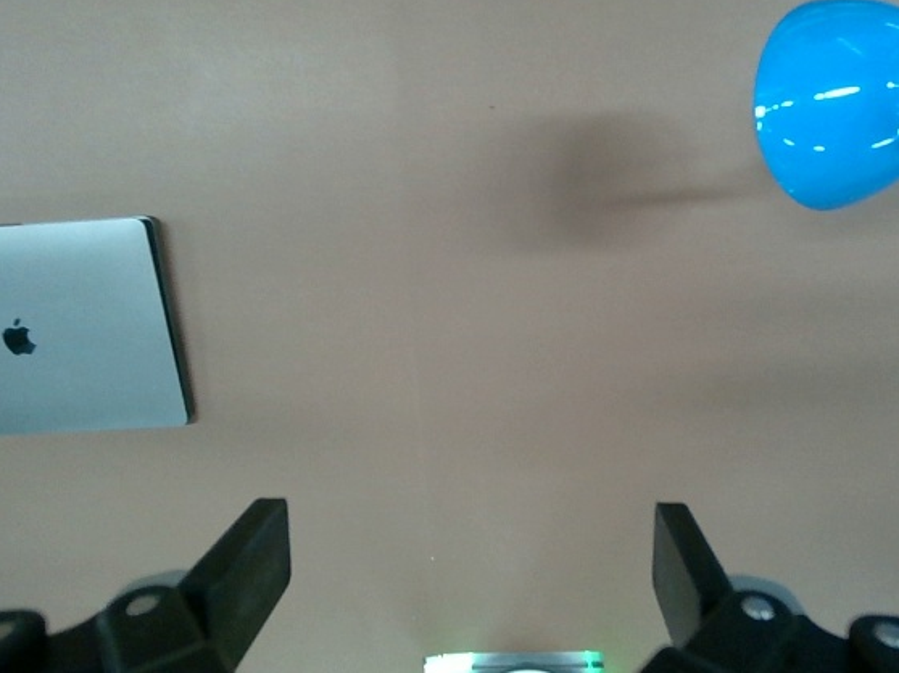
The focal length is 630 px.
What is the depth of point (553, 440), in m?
0.63
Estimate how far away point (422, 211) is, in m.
0.59
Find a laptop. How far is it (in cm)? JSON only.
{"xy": [89, 351], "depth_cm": 61.2}
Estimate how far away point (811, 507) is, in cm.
64.1
